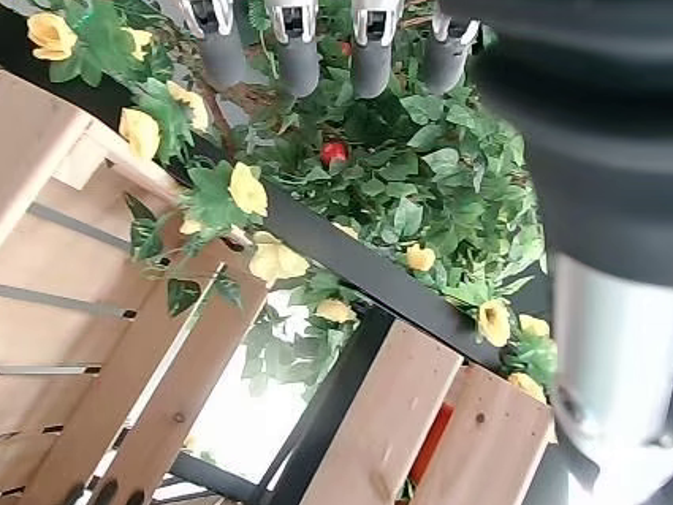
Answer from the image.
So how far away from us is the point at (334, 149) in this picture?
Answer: 91.2 cm.
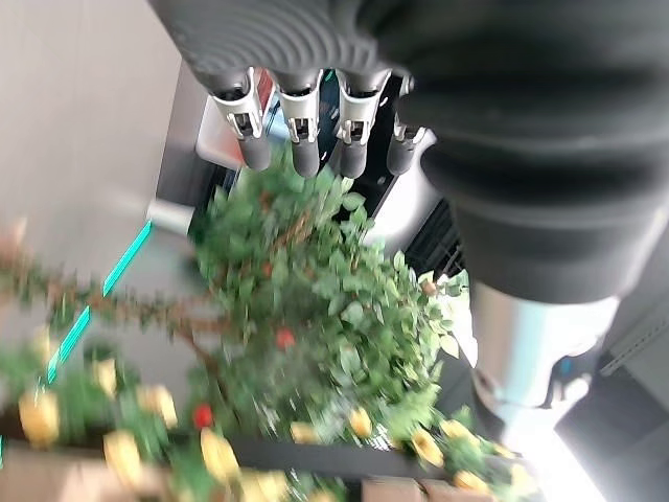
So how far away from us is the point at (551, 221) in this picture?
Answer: 5.3 cm.
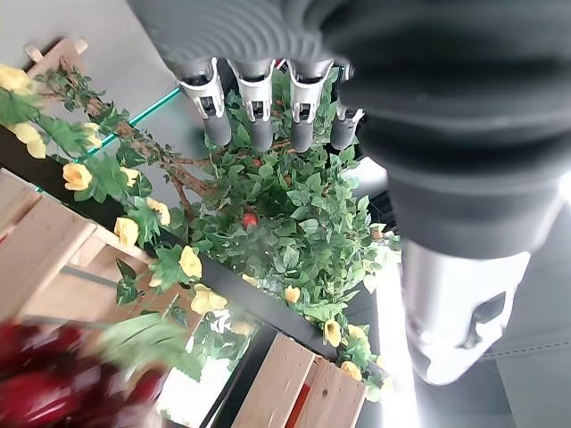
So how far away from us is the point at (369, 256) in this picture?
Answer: 87.6 cm.
